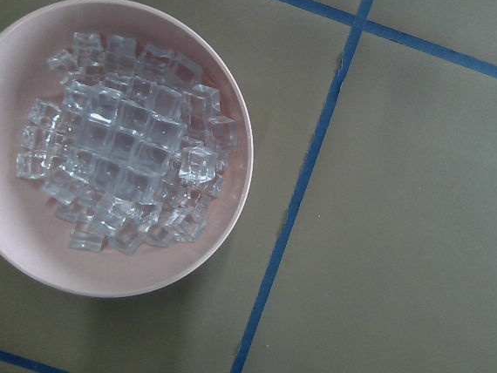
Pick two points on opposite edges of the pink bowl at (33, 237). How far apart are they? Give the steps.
Real size: about 20.0 cm
Edge pixels: (126, 1), (126, 295)
Size in pixels = 295 - 1 = 294 px
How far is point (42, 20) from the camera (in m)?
0.269
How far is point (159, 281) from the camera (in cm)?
27.9
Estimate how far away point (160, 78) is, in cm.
32.0
